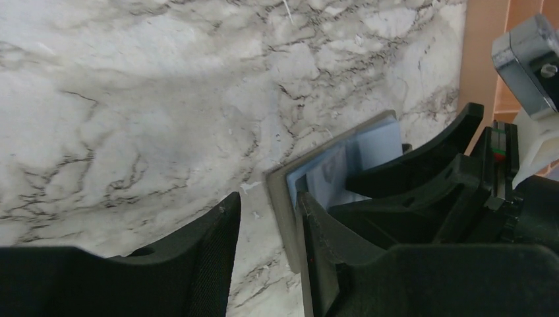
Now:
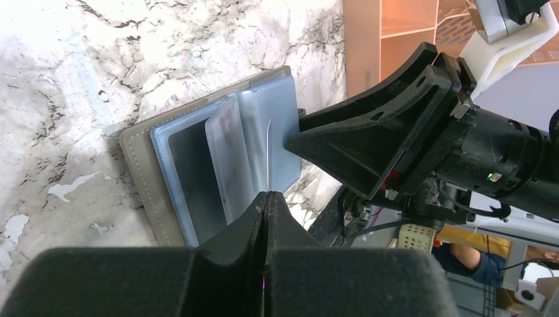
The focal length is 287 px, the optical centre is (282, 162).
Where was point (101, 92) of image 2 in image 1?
[277, 135]
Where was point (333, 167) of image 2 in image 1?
moved
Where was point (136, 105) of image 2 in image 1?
[292, 145]
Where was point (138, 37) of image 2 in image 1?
[303, 105]
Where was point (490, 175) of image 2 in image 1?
moved
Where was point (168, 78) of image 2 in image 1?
[313, 130]
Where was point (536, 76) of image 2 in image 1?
out of view
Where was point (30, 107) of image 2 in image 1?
[246, 140]
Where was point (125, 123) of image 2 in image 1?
[284, 155]
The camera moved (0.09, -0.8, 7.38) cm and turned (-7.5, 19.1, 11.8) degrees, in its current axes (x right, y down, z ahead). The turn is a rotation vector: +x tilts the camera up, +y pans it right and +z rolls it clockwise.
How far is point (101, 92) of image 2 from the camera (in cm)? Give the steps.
In image 1: (277, 135)
Lens distortion: small
Corrected for the turn = (277, 135) rotated by (7.5, -19.1, -11.8) degrees = (166, 105)
Disparity in x = 166 - 101 = 65 px
Pixels from centre = 166 - 282 = -116 px
Depth = (focal length * move right - pixels from centre * move ahead) / disparity = (287 * 0.09 - (-116) * 7.38) / 65 = (25.83 - (-856.08)) / 65 = 881.91 / 65 = 13.6 cm
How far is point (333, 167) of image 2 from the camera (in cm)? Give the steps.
In image 1: it moved, so can't triangulate
Depth by eye ≈ 22.7 cm
